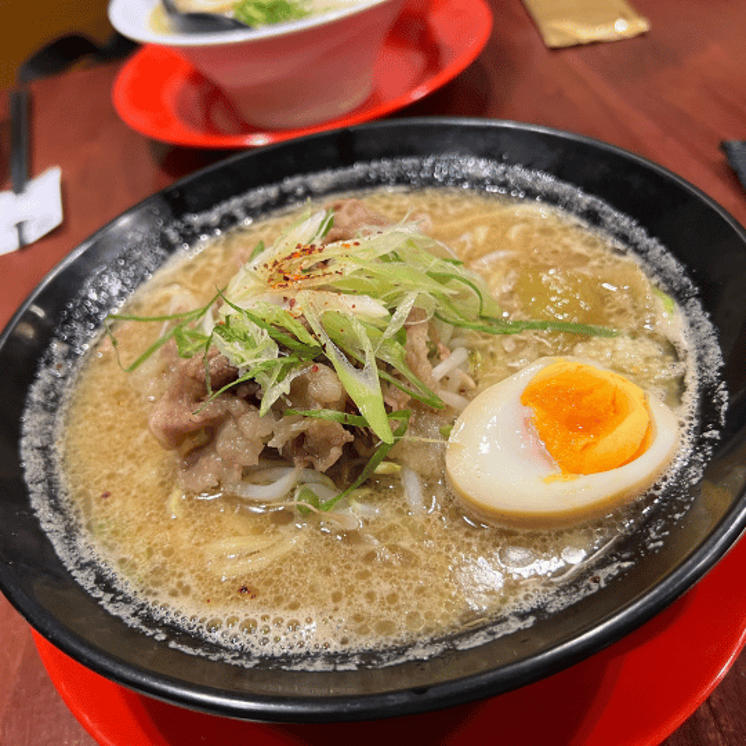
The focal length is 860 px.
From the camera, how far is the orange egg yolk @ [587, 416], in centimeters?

Roughly 20.0 centimeters.

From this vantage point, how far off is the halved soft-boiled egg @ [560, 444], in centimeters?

Roughly 19.9 centimeters.

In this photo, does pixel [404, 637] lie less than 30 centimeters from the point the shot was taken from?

Yes.

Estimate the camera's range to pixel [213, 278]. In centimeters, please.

Roughly 27.9 centimeters.

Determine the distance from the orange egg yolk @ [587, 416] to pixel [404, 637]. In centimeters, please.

Roughly 6.6 centimeters.

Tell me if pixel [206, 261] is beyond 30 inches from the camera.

No.

